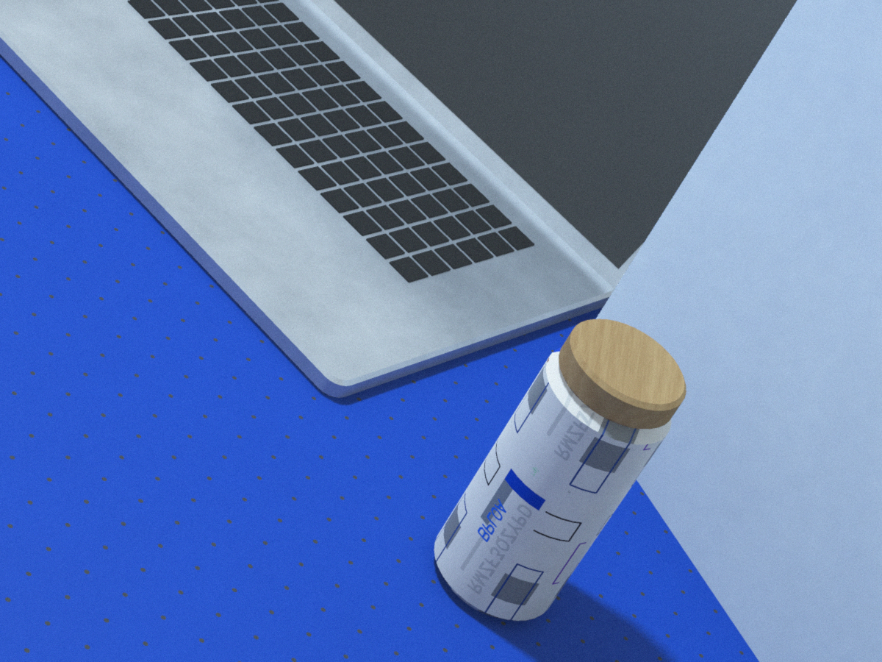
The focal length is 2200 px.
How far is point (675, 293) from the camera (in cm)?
110.9
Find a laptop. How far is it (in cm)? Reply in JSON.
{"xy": [396, 151], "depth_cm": 124.7}
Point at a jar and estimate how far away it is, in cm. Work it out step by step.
Location: (559, 469)
Endpoints: (466, 602), (648, 336)
Size in the image = sqrt((648 - 466)**2 + (602 - 336)**2) = 322 px
True size ~ 14.7 cm
Depth = focal length * true size / size in the image = 2200 * 14.7 / 322 = 100.4 cm
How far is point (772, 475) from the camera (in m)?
1.056
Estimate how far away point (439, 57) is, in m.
1.303
